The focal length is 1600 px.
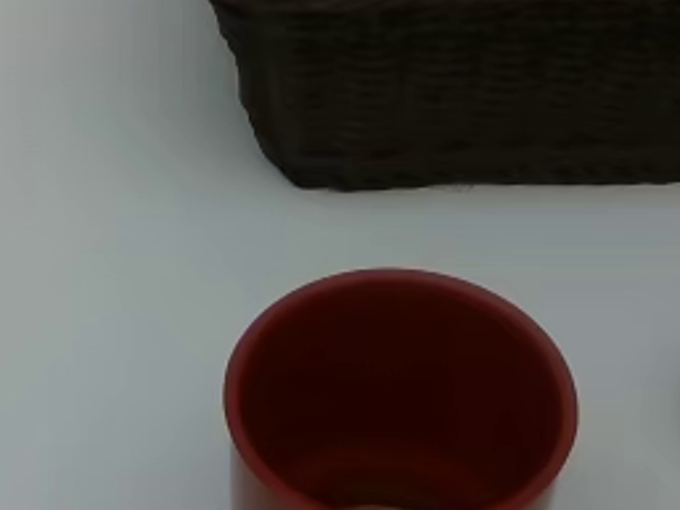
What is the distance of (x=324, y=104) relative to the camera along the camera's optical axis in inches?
19.66

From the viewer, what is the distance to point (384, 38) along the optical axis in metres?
0.477

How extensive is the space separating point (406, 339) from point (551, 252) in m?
0.137

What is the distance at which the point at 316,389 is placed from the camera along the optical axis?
1.329 ft

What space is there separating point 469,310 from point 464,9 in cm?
11.3

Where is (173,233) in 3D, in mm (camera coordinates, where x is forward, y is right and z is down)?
(519, -54, -7)

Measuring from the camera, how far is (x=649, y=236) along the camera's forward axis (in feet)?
1.750

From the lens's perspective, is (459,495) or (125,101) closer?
(459,495)

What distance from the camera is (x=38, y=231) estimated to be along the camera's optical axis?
516mm

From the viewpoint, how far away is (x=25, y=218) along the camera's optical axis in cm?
52.1

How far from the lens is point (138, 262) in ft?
1.672

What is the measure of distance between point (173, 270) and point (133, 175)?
4.7cm

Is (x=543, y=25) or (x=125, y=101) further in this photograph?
(x=125, y=101)

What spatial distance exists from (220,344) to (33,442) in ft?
0.218

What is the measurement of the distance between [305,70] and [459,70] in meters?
0.047

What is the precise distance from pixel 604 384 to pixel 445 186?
0.096 meters

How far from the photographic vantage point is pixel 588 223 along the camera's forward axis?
53.7 cm

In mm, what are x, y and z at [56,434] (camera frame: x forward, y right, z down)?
(457, -81, 52)

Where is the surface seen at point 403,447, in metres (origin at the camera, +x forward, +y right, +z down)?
(0.428, 0.017, 0.052)

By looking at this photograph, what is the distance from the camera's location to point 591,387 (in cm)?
48.4
